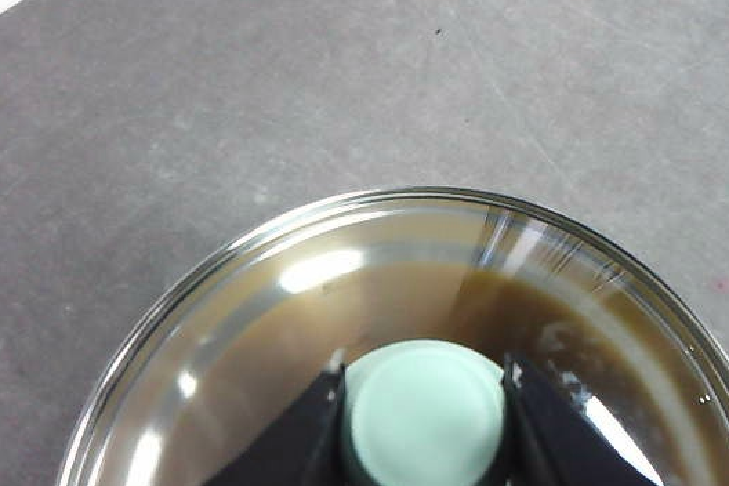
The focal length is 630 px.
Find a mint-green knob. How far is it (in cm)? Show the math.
Location: (423, 424)
Edge pixels: (342, 439), (502, 435)
Size in the image = √((502 - 342)² + (439 - 435)²) = 160 px
Actual size ≈ 2.7 cm
Distance = focal length · actual size / size in the image = 630 · 2.7 / 160 = 10.6 cm
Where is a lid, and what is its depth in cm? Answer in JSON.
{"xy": [493, 275], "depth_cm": 18.8}
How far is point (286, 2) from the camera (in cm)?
48.5
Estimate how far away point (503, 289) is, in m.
0.19
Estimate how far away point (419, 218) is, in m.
0.19
